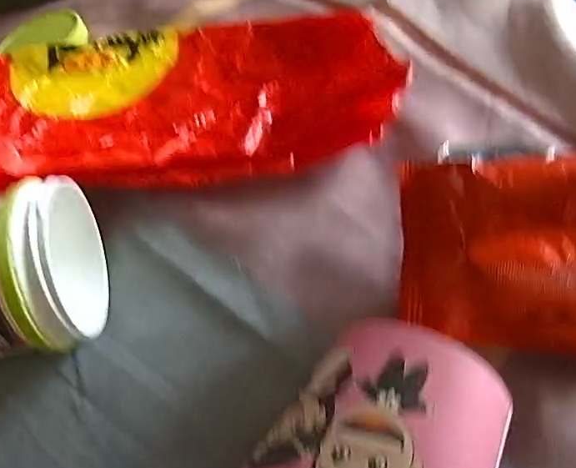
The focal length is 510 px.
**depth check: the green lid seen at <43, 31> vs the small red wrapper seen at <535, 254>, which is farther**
The green lid

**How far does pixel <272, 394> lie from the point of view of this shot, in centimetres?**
15.6 centimeters

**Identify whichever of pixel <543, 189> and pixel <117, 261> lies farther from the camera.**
Pixel <117, 261>

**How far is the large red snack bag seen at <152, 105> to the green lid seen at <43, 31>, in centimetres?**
12.1 centimeters

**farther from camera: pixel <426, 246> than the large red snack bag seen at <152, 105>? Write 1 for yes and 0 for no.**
0

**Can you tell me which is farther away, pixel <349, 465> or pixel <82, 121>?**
Pixel <82, 121>

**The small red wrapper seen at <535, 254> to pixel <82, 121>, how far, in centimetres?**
16.5 centimeters

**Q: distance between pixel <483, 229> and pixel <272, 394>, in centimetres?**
8.2 centimeters

